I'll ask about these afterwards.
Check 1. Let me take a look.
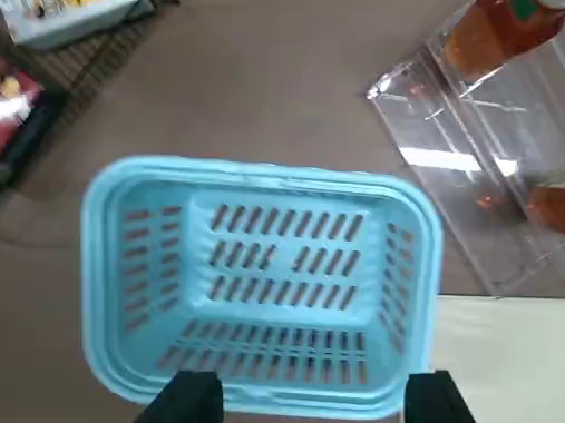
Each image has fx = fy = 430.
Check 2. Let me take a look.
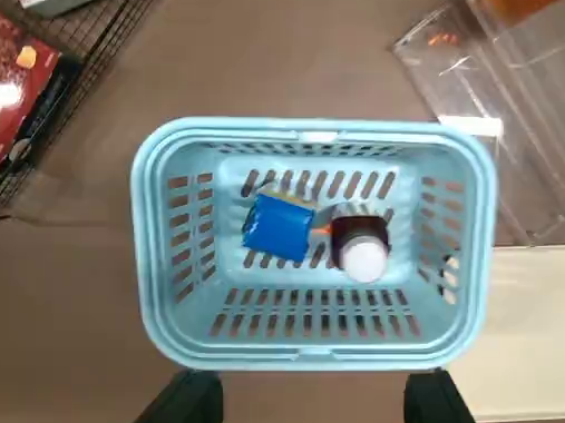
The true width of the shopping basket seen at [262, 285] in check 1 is 32 cm.
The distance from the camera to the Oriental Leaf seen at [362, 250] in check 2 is 37 cm.
